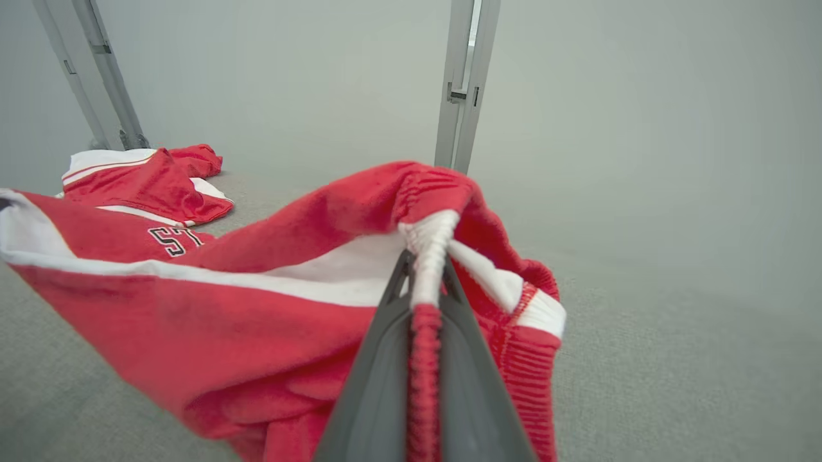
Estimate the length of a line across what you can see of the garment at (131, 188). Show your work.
Real size ~ 20.1 cm
Edge pixels: (63, 192), (210, 184)
Apparent size = sqrt((210 - 63)**2 + (192 - 184)**2) = 147 px
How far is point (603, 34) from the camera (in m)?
0.491
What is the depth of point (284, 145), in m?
0.824
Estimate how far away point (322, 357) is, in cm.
10.5
